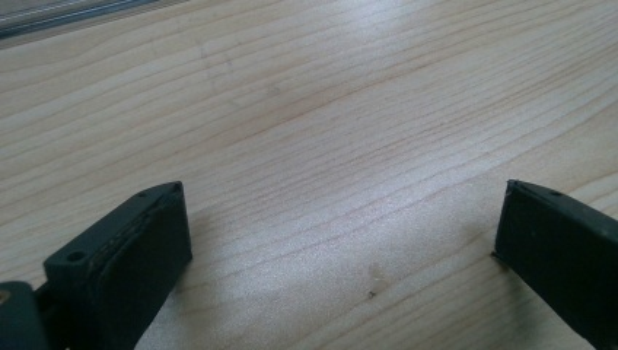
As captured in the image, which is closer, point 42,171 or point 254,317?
point 254,317

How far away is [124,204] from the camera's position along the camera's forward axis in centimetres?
7.3

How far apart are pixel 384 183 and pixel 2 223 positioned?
0.417ft

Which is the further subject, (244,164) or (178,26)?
(178,26)

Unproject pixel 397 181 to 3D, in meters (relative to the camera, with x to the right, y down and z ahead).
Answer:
(0.030, 0.002, 0.108)

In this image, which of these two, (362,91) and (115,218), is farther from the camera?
(362,91)

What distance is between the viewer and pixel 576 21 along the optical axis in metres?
0.140

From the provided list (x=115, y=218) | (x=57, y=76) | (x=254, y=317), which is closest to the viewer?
(x=115, y=218)

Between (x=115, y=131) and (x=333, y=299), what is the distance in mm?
99

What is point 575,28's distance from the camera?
13.8 cm

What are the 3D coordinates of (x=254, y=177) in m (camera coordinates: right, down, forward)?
(-0.019, 0.001, 0.109)

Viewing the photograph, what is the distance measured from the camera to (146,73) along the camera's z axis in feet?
0.429

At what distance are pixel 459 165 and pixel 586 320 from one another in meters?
0.058

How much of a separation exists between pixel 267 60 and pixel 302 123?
0.116 ft

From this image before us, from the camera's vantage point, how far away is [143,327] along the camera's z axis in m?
0.068

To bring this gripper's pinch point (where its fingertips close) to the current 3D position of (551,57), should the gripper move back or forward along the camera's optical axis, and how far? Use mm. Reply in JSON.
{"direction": "forward", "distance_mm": 18}

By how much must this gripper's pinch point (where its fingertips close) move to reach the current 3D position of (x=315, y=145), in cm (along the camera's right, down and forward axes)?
(-0.7, -1.8, 0.1)

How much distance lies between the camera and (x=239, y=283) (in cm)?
9.4

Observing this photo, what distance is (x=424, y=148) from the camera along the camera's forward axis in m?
0.113

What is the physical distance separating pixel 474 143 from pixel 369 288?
64mm

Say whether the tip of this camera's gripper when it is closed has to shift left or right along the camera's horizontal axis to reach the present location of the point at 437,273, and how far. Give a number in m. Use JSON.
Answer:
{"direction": "right", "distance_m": 0.029}

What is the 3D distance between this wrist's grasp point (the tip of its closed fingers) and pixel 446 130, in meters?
0.048

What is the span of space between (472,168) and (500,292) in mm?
41

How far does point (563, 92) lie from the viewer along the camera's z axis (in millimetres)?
123

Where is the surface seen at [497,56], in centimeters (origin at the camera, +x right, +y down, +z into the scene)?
(7.9, -5.0, 13.2)

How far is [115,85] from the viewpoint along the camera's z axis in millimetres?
128

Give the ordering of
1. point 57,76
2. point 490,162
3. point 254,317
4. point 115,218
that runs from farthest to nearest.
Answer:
1. point 57,76
2. point 490,162
3. point 254,317
4. point 115,218
